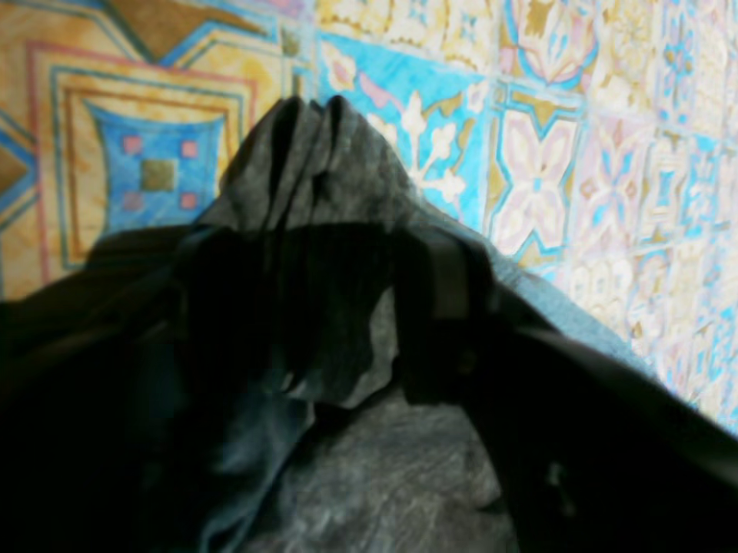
From the t-shirt located at (322, 170) to the spot at pixel (498, 104) it is one hundred seventeen millimetres.
The estimated depth of the t-shirt located at (322, 170) from the camera is one hundred twenty millimetres.
Measured from the camera, the spot at pixel (137, 74) is one hundred three millimetres away.
